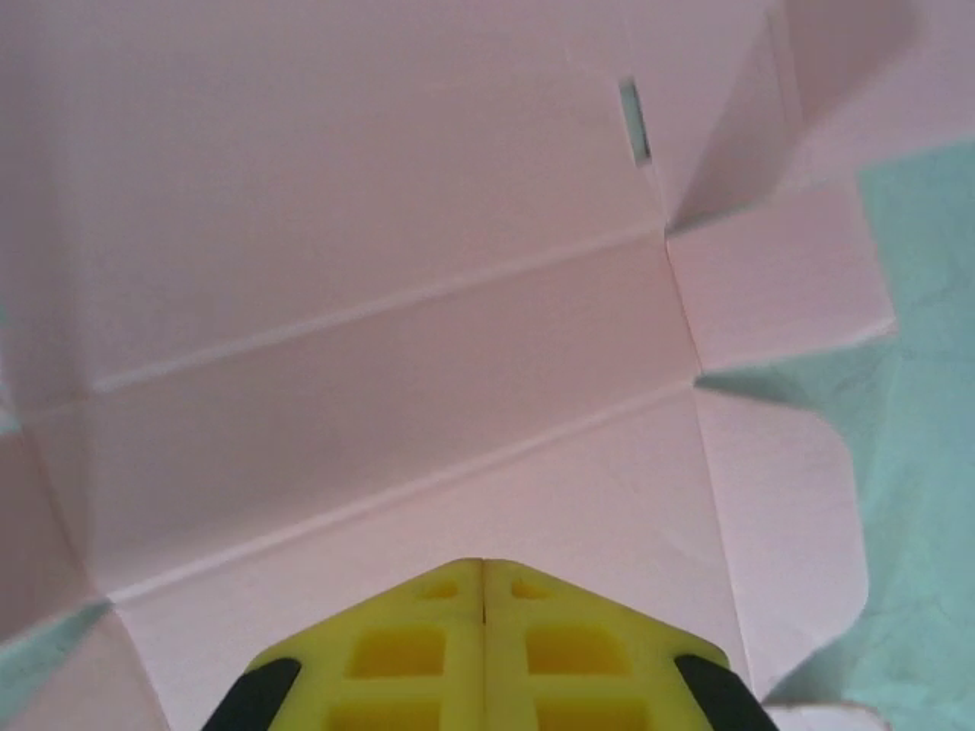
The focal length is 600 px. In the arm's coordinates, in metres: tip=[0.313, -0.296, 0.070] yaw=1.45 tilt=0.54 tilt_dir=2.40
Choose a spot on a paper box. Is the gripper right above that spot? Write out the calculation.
Paper box: at (363, 320)
Where the gripper would land: (412, 514)
Gap right in the image ≈ -0.010 m
Gap up in the image ≈ 0.044 m
Image right, in the arm's axes = (cos(yaw), sin(yaw)) = (cos(1.45), sin(1.45)) = (0.121, 0.993)
Image up, in the arm's axes = (-sin(yaw), cos(yaw)) = (-0.993, 0.121)
Move = gap right · image right + gap up · image up = -0.010 · (0.121, 0.993) + 0.044 · (-0.993, 0.121) = (-0.045, -0.005) m
Goal = tip + move = (0.313, -0.296) + (-0.045, -0.005) = (0.268, -0.301) m
Distance to move = √((-0.045)² + (-0.005)²) = 0.045 m
Lined up (within 0.02 m)? 0.045 ≥ 0.02, so no
